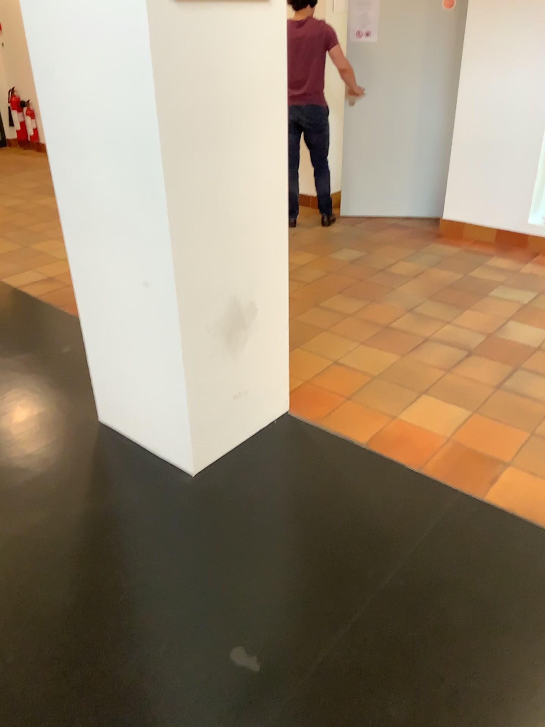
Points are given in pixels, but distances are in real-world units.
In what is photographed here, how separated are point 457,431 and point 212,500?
107cm

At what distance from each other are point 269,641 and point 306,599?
18cm

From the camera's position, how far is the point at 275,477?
2.31 metres

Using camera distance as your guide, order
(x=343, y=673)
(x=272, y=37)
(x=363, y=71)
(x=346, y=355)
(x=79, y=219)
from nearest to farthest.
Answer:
(x=343, y=673) < (x=272, y=37) < (x=79, y=219) < (x=346, y=355) < (x=363, y=71)

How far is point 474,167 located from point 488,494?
3.09 meters

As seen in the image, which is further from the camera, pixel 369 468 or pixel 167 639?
pixel 369 468

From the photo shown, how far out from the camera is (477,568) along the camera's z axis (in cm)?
191

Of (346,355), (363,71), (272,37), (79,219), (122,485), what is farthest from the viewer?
(363,71)

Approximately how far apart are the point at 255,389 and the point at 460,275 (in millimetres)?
2166

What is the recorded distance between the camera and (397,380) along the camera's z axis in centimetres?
290

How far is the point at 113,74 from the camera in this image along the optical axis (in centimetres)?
176

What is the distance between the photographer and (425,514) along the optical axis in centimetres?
212

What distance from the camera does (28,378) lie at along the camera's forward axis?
2979 millimetres

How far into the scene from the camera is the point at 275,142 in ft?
6.95

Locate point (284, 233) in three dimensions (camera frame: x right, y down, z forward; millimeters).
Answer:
(49, -477, 2344)

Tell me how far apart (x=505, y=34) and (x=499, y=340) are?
2265 millimetres

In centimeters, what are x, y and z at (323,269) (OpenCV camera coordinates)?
(36, -59, 417)

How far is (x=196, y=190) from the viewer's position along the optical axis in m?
1.91

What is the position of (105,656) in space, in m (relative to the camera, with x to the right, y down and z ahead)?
(-0.46, 0.83, 1.67)

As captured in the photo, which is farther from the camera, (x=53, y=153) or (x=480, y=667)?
(x=53, y=153)

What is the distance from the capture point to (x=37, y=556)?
1981 mm

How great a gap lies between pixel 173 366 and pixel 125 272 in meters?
0.37

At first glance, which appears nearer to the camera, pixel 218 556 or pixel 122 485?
pixel 218 556
